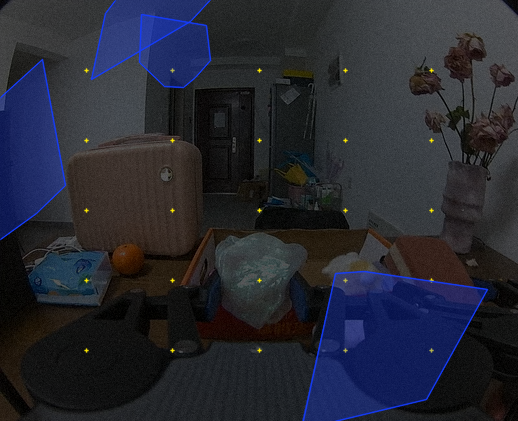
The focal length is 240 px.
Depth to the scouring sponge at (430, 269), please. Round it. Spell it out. Fifteen centimetres
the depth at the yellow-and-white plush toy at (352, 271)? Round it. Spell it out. Thirty centimetres
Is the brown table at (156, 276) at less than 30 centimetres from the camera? No
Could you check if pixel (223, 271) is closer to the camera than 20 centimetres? Yes
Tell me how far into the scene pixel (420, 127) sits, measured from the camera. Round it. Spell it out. Ninety centimetres
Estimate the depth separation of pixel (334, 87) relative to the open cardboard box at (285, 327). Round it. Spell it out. One hundred seventy-five centimetres
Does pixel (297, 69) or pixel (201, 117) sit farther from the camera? Pixel (201, 117)
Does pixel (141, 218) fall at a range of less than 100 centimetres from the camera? Yes
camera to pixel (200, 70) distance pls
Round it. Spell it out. Four hundred one centimetres
